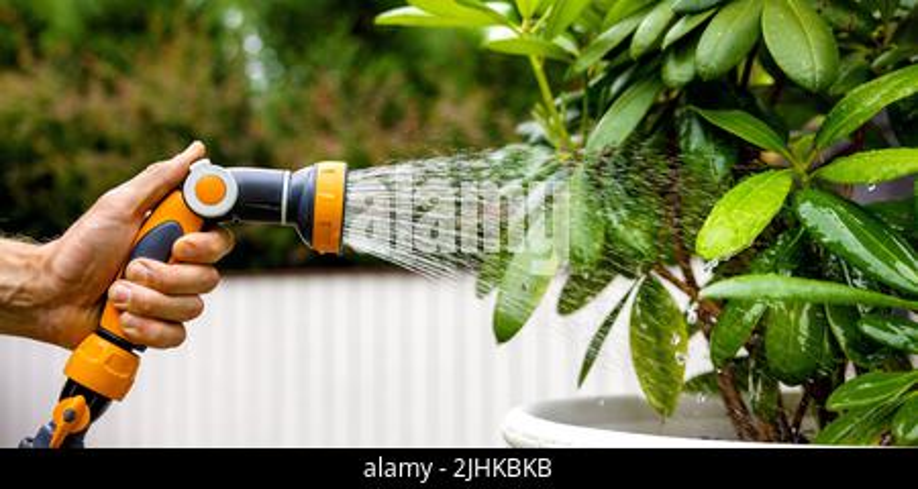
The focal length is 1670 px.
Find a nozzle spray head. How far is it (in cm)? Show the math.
Pixel: (274, 198)
Edge pixels: (184, 186), (343, 208)
Span in pixels = √((343 − 184)² + (208 − 186)²) = 161 px
Physical span ≈ 10.0 cm
Depth = focal length × physical span / span in pixels = 1670 × 10.0 / 161 = 103.7 cm
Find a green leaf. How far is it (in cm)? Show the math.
Pixel: (657, 345)
Edge pixels: (651, 278), (666, 414)
Span in pixels = √((666 − 651)² + (414 − 278)²) = 137 px
Physical span ≈ 9.3 cm
Depth = focal length × physical span / span in pixels = 1670 × 9.3 / 137 = 113.4 cm
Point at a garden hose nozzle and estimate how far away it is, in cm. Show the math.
Pixel: (156, 241)
Edge pixels: (21, 445), (343, 164)
Span in pixels = √((343 − 21)² + (445 − 164)²) = 427 px
Physical span ≈ 26.7 cm
Depth = focal length × physical span / span in pixels = 1670 × 26.7 / 427 = 104.4 cm
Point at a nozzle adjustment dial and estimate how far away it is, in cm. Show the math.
Pixel: (211, 190)
Edge pixels: (194, 164), (225, 214)
Span in pixels = √((225 − 194)² + (214 − 164)²) = 59 px
Physical span ≈ 3.7 cm
Depth = focal length × physical span / span in pixels = 1670 × 3.7 / 59 = 104.7 cm
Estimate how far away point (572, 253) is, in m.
1.082
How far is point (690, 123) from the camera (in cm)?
110.8
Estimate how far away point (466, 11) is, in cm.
113.2
